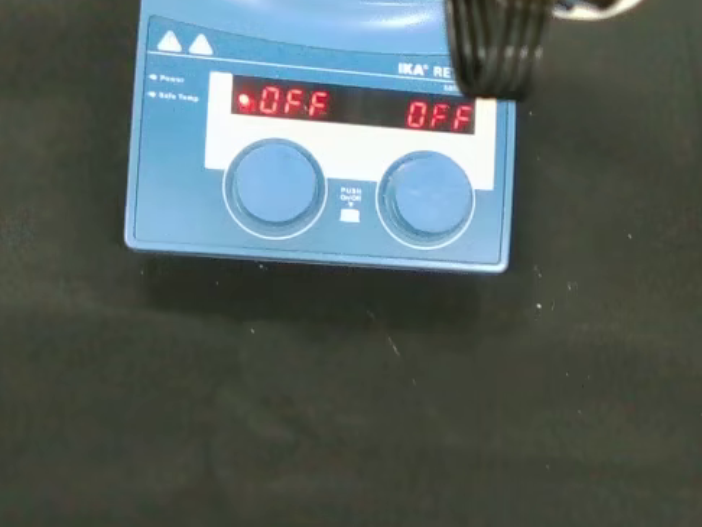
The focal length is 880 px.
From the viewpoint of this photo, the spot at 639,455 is 14.6 inches away.
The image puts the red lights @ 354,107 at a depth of 14.6 inches.
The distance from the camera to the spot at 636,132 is 17.5 inches.
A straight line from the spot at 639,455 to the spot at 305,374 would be 5.7 inches long.
